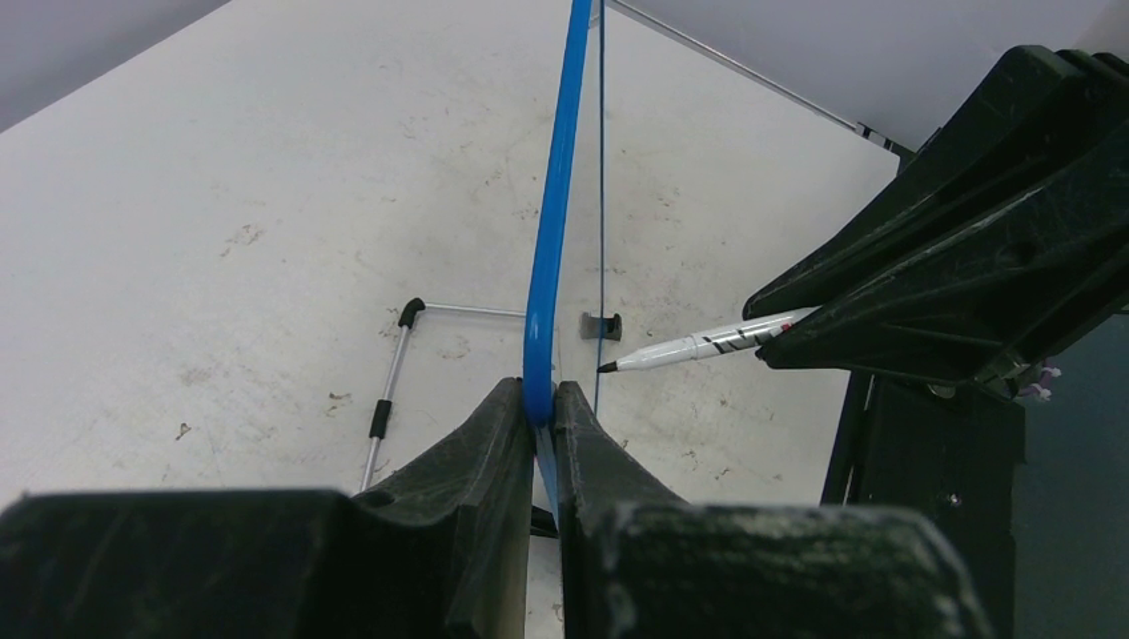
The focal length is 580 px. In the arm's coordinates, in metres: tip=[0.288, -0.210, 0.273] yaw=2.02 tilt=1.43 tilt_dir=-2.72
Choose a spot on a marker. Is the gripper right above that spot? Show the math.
Marker: at (723, 340)
Spot straight below the gripper: (466, 556)
Error right in the image ≈ 0.069 m
Error up in the image ≈ 0.039 m
Image right, in the arm's axes = (cos(yaw), sin(yaw)) = (cos(2.02), sin(2.02)) = (-0.434, 0.901)
Image up, in the arm's axes = (-sin(yaw), cos(yaw)) = (-0.901, -0.434)
Move = error right × image right + error up × image up = 0.069 × (-0.434, 0.901) + 0.039 × (-0.901, -0.434) = (-0.065, 0.045) m
Goal = tip + move = (0.288, -0.210) + (-0.065, 0.045) = (0.223, -0.165) m
Length of the move = √((-0.065)² + 0.045²) = 0.079 m
Lined up (within 0.02 m)? 0.079 ≥ 0.02, so no
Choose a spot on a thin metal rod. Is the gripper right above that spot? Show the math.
Thin metal rod: at (433, 306)
Spot straight below the gripper: (466, 556)
Error right in the image ≈ -0.043 m
Error up in the image ≈ 0.182 m
Image right, in the arm's axes = (cos(yaw), sin(yaw)) = (cos(2.02), sin(2.02)) = (-0.434, 0.901)
Image up, in the arm's axes = (-sin(yaw), cos(yaw)) = (-0.901, -0.434)
Move = error right × image right + error up × image up = -0.043 × (-0.434, 0.901) + 0.182 × (-0.901, -0.434) = (-0.145, -0.118) m
Goal = tip + move = (0.288, -0.210) + (-0.145, -0.118) = (0.143, -0.328) m
Length of the move = √((-0.145)² + (-0.118)²) = 0.187 m
Lined up (within 0.02 m)? 0.187 ≥ 0.02, so no
